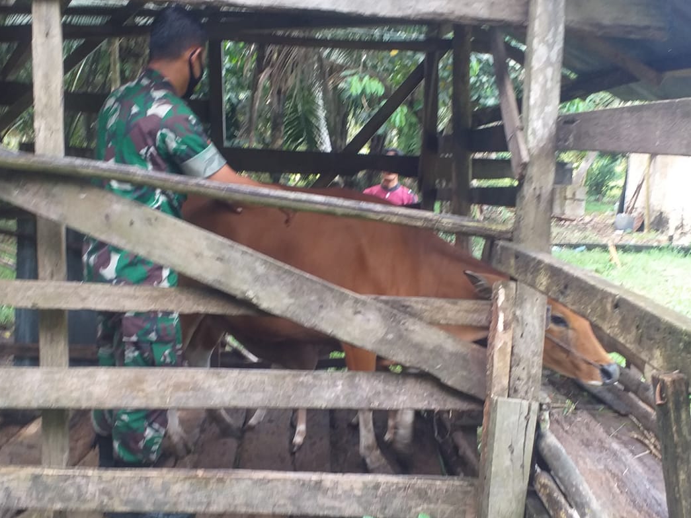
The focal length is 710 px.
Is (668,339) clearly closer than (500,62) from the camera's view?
Yes

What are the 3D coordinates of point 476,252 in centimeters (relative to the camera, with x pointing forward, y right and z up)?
(904, 165, 7)

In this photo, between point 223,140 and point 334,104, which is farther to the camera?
point 334,104

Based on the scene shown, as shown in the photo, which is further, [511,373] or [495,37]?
[495,37]

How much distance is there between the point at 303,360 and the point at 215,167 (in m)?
2.03

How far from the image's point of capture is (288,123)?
7.90 m

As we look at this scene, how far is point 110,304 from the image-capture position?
248cm

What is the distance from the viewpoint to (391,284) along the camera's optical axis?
379cm

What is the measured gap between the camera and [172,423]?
3.96 metres

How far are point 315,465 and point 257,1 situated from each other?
2.45 metres

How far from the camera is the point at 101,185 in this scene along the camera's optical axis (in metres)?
2.72

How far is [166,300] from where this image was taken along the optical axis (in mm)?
2522

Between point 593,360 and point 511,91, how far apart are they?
144 centimetres

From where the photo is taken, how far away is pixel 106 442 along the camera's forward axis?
129 inches

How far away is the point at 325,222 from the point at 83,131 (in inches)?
194

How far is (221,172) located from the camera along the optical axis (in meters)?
2.71

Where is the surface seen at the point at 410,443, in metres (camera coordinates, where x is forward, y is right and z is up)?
(4.17, 0.39, -1.09)

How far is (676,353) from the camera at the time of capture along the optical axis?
1530 mm

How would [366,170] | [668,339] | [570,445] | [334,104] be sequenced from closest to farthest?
[668,339]
[570,445]
[366,170]
[334,104]

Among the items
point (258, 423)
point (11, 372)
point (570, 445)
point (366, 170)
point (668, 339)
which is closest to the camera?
point (668, 339)

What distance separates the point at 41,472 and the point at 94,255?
916 millimetres

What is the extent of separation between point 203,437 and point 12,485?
1.72 meters

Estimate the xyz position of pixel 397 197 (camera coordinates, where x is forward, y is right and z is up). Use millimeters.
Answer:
(6729, 486, 568)
